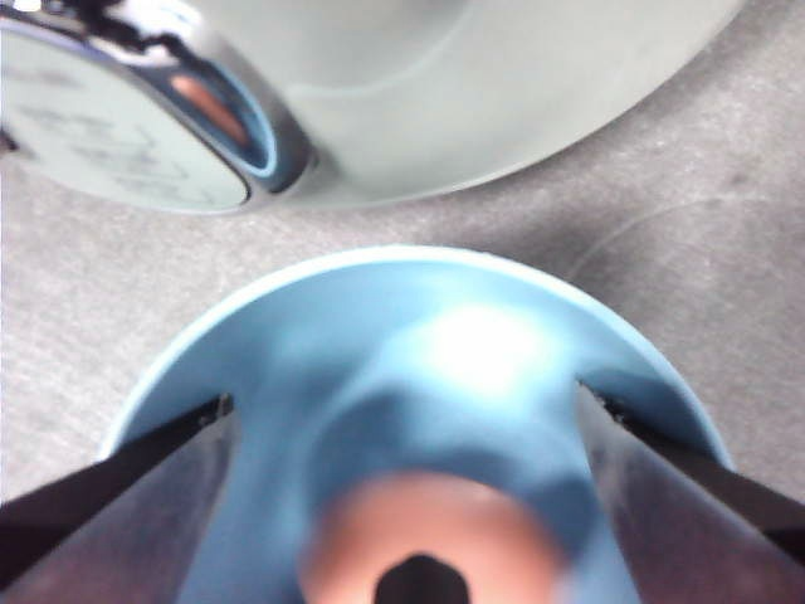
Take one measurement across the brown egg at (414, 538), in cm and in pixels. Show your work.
Physical span ≈ 5.1 cm
Opposite edges: (316, 538), (550, 538)
Span in pixels = 550 - 316 = 234 px
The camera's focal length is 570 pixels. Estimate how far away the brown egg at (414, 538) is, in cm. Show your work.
Distance from the camera = focal length * physical span / span in pixels = 570 * 5.1 / 234 = 12.4 cm
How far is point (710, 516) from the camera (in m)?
0.08
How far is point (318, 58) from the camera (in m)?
0.07
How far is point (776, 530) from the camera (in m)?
0.07
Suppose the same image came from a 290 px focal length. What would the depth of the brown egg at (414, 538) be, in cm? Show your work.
Distance from the camera = focal length * physical span / span in pixels = 290 * 5.1 / 234 = 6.3 cm
